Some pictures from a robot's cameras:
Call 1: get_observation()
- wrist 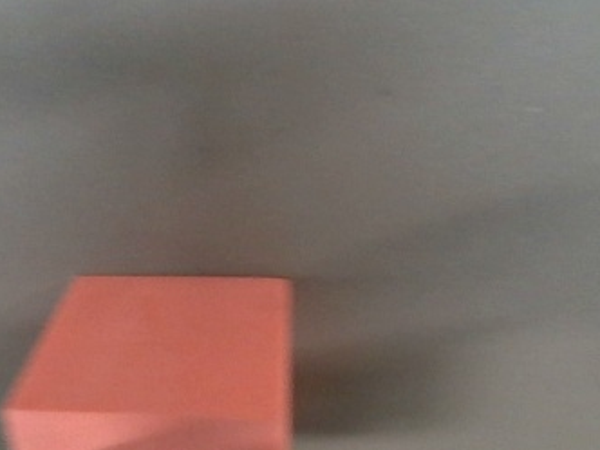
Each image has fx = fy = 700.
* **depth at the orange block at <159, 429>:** 0.151 metres
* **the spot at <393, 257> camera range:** 0.192 metres
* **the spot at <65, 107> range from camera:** 0.174 metres
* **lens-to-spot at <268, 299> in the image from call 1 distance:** 0.186 metres
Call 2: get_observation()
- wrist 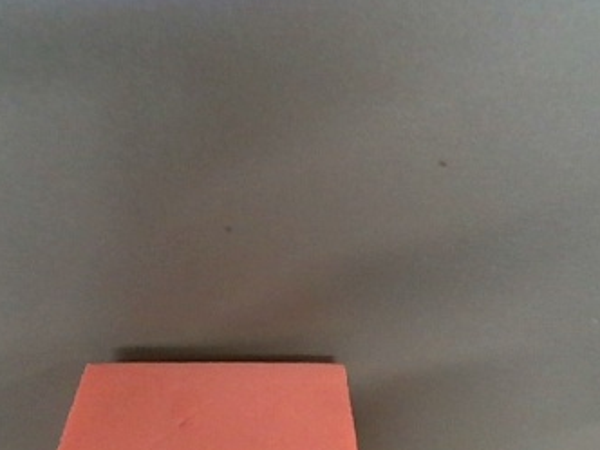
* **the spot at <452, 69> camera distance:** 0.137 metres
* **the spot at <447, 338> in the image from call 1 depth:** 0.203 metres
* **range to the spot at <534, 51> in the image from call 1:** 0.167 metres
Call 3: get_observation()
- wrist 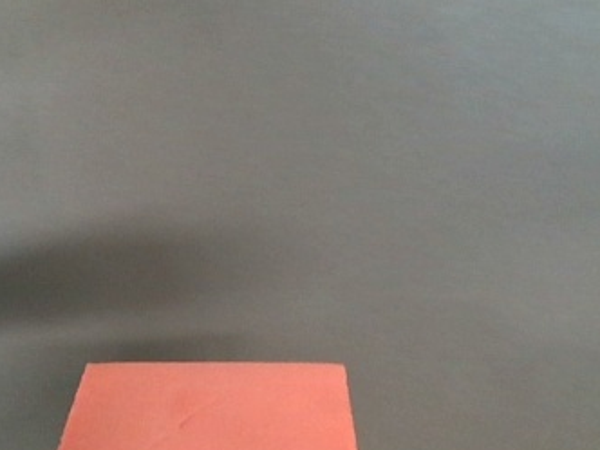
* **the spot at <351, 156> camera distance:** 0.251 metres
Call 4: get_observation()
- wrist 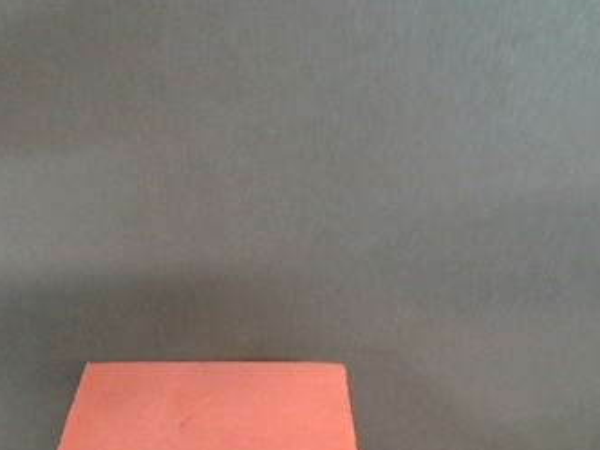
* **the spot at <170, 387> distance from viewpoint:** 0.157 metres
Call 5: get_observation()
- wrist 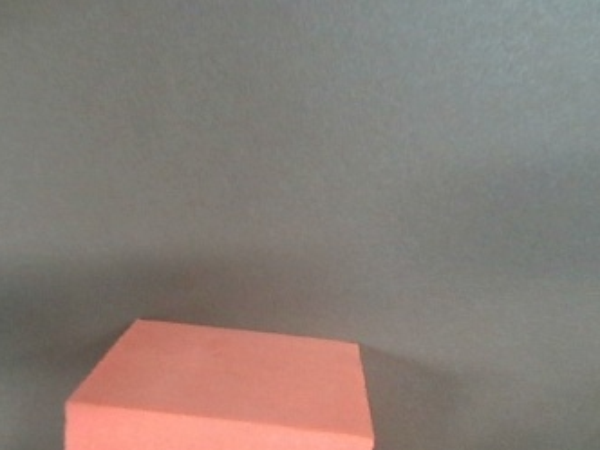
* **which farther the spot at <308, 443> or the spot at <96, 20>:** The spot at <96, 20>
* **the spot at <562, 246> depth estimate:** 0.178 metres
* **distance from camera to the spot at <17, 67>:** 0.175 metres
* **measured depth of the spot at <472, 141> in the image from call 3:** 0.249 metres
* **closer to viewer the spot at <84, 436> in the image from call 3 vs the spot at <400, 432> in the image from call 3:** The spot at <84, 436> in the image from call 3
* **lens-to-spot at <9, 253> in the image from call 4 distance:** 0.190 metres
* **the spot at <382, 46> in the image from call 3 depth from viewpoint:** 0.244 metres
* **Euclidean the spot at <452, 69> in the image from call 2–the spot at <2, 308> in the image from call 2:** 0.113 metres
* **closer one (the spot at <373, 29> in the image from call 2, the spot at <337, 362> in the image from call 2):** The spot at <373, 29> in the image from call 2
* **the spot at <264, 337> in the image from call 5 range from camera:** 0.180 metres
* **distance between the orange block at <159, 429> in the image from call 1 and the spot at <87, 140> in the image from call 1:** 0.076 metres
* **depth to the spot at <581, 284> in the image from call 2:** 0.161 metres
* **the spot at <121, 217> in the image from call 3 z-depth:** 0.256 metres
